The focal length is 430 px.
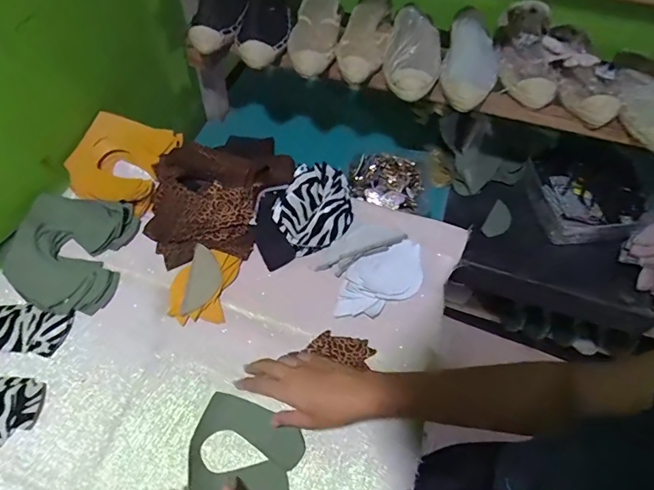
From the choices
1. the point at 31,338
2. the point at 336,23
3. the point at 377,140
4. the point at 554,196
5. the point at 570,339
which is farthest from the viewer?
the point at 570,339

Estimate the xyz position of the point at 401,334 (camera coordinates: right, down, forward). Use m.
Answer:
(0.097, 0.119, 0.574)

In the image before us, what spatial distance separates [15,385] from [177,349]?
19.1cm

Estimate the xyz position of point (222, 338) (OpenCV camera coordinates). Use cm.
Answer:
(-13.8, 12.4, 55.9)

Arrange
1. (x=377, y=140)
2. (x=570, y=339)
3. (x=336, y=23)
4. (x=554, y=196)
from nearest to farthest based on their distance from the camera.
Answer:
1. (x=336, y=23)
2. (x=554, y=196)
3. (x=377, y=140)
4. (x=570, y=339)

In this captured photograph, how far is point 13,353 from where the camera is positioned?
0.517 metres

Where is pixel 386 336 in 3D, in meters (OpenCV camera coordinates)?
(0.077, 0.121, 0.574)

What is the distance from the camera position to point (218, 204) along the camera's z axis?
2.016 ft

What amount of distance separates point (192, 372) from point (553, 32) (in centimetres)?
68.1

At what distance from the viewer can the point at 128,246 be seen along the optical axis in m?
0.616

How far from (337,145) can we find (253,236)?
15.26 inches

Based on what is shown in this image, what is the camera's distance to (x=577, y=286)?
0.772 m

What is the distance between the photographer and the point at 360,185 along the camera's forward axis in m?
0.821

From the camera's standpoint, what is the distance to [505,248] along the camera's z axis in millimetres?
799

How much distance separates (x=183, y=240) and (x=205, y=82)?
416mm

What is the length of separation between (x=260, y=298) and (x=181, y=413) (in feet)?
0.577

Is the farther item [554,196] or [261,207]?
[554,196]

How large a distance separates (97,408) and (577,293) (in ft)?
2.506

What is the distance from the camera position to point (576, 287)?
770 mm

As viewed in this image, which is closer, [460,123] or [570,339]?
[460,123]

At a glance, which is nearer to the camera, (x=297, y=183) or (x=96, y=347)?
(x=96, y=347)

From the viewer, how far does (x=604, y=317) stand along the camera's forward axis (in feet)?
2.575

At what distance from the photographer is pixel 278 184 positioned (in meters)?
0.656
